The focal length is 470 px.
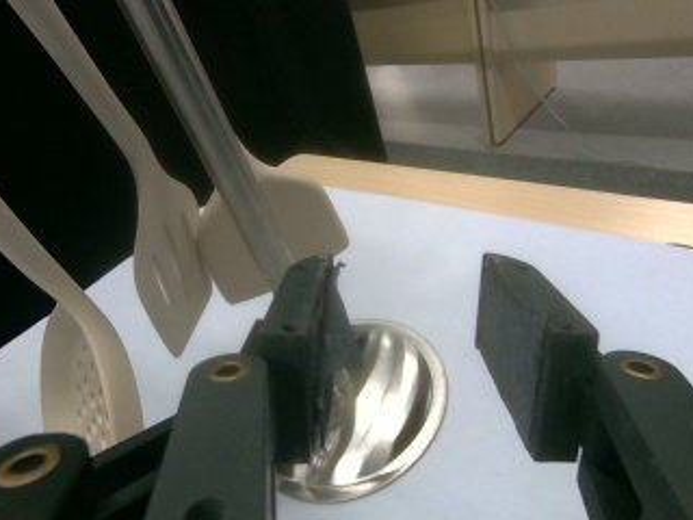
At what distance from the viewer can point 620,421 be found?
2.34 inches

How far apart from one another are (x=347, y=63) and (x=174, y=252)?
1.251 m

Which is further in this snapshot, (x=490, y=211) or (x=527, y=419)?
(x=490, y=211)

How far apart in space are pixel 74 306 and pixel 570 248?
356 millimetres

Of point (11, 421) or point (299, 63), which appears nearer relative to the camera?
point (11, 421)

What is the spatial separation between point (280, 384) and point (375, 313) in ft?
1.067

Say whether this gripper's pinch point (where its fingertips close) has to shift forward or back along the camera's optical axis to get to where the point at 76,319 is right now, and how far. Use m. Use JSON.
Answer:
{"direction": "forward", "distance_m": 0.072}

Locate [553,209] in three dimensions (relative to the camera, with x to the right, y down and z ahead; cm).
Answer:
(20.4, -5.0, 45.5)

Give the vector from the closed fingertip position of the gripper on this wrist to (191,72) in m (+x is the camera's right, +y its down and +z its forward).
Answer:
(-0.077, -0.084, 0.084)

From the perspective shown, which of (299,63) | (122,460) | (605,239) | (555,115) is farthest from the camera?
(555,115)

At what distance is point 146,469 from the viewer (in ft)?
0.213

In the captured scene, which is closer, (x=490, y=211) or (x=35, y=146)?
(x=490, y=211)

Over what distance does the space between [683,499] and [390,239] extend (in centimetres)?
42.4

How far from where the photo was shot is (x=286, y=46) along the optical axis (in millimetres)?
1279

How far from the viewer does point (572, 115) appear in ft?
5.984

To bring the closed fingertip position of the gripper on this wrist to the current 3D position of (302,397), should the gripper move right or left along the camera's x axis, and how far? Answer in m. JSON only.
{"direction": "left", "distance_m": 0.020}

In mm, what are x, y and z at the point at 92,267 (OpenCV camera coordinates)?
(-540, 16, 1019)

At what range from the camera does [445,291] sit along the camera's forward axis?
39.0 centimetres

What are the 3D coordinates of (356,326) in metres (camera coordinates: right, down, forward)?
(0.008, 0.053, 0.382)

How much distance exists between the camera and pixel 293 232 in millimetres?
301

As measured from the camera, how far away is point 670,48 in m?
1.286

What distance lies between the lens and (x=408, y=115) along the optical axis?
7.443 feet

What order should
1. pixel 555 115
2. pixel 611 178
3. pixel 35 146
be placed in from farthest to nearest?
pixel 555 115, pixel 611 178, pixel 35 146

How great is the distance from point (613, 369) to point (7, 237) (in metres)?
0.184

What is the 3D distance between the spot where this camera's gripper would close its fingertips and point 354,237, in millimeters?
377

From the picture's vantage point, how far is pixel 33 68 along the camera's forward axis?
2.791 ft

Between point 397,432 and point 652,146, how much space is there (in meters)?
1.664
